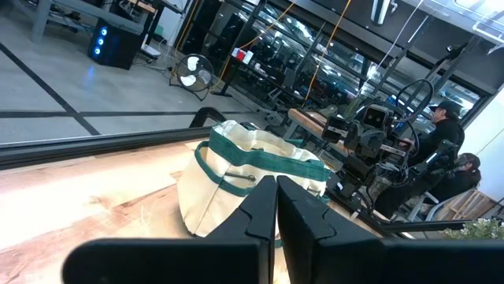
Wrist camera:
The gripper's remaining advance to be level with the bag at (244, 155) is 17.6 cm.
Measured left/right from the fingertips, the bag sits 2.2 cm left.
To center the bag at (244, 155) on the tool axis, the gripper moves 2.2 cm left and 5.7 cm down.
